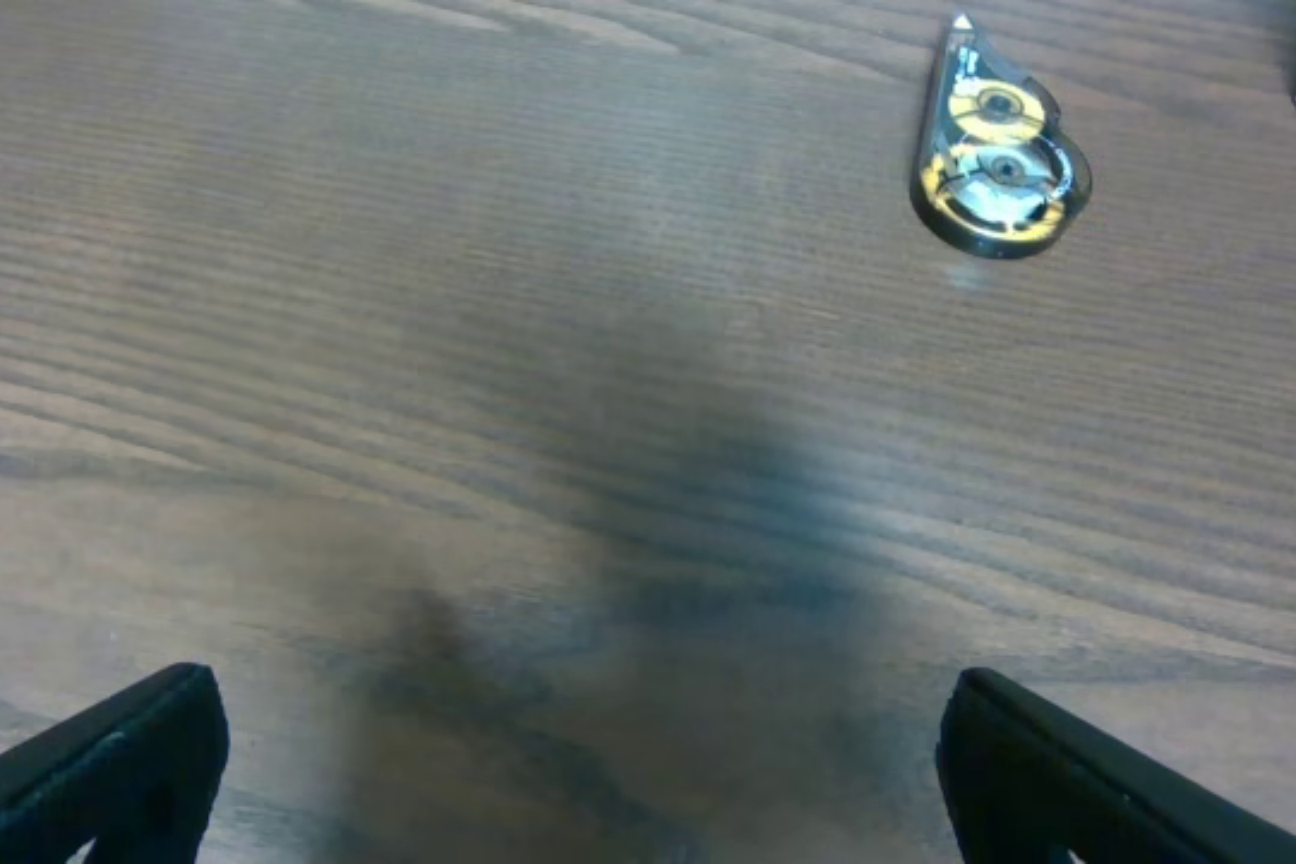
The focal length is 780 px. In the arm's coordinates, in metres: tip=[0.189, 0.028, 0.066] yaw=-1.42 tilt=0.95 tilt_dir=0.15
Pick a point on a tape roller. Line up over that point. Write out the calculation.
Tape roller: pixel (999, 171)
Spot straight below the gripper: (570, 769)
Gap right in the image ~ 0.122 m
Gap up in the image ~ 0.159 m
Image right, in the arm's axes = (cos(yaw), sin(yaw)) = (cos(-1.42), sin(-1.42)) = (0.150, -0.989)
Image up, in the arm's axes = (-sin(yaw), cos(yaw)) = (0.989, 0.150)
Move = gap right * image right + gap up * image up = 0.122 * (0.150, -0.989) + 0.159 * (0.989, 0.150) = (0.176, -0.097) m
New position = tip + move = (0.189, 0.028) + (0.176, -0.097) = (0.365, -0.069) m
Distance to move = sqrt(0.176**2 + (-0.097)**2) = 0.201 m
Lined up before the move (within 0.02 m)? 0.201 >= 0.02, so no
